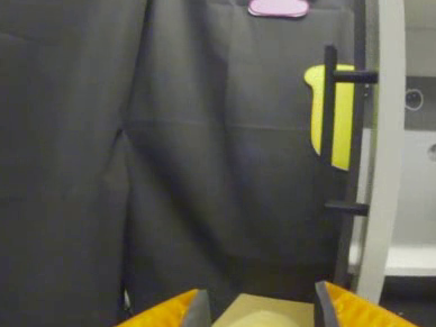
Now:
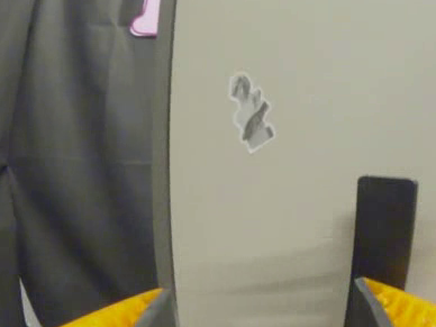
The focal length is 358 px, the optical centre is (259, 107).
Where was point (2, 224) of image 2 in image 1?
[114, 183]
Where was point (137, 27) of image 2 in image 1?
[255, 8]
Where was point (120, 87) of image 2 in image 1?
[242, 59]
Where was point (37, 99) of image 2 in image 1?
[158, 68]
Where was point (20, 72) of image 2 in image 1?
[139, 43]
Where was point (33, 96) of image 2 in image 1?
[153, 65]
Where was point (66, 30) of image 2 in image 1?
[186, 7]
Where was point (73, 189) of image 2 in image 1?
[191, 150]
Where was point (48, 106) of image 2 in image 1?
[169, 74]
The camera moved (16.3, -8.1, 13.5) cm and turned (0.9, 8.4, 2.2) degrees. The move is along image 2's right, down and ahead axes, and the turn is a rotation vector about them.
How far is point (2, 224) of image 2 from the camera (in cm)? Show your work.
Same point in image 1: (114, 183)
Lens distortion: too large to triangulate
Depth ≈ 77.5 cm
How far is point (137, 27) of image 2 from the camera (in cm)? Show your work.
Same point in image 1: (255, 8)
Lens distortion: too large to triangulate
Depth ≈ 97.0 cm
